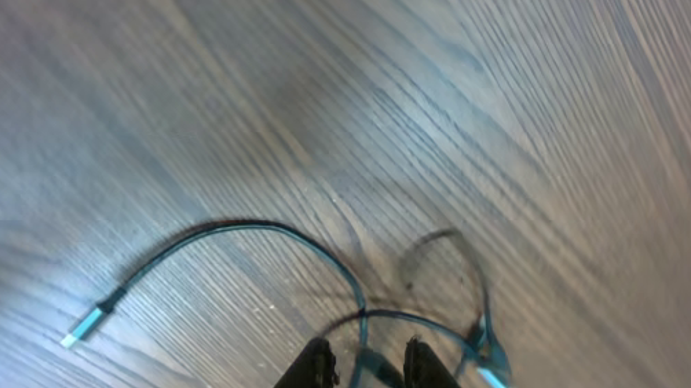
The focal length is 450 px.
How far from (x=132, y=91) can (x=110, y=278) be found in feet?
0.399

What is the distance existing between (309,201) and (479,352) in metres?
0.178

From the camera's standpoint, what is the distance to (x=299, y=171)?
0.927 ft

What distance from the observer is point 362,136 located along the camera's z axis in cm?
27.9

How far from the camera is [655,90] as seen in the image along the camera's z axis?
281mm

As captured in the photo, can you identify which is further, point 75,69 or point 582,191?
point 582,191

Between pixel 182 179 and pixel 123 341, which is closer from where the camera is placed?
pixel 182 179

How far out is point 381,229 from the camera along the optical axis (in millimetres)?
298

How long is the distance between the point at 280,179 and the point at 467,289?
0.154 metres

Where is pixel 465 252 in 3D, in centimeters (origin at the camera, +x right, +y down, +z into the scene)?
(8.4, 4.1, 30.7)

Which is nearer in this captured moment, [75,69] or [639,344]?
[75,69]

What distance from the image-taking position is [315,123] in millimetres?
274

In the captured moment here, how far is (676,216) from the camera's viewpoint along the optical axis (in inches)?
12.25

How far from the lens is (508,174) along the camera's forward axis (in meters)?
0.292

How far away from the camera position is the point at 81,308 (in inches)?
11.85

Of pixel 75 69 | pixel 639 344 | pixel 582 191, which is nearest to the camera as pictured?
pixel 75 69

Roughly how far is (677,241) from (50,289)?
1.444 feet

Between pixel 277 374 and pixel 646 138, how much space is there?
0.309m

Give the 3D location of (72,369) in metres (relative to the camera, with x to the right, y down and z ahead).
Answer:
(-0.187, 0.121, 0.314)

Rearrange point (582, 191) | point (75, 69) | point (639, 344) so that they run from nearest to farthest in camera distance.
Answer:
point (75, 69) < point (582, 191) < point (639, 344)

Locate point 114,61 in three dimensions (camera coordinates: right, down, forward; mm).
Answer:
(-127, -74, 257)

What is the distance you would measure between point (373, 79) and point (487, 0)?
81 mm

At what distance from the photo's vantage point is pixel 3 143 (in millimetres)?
267
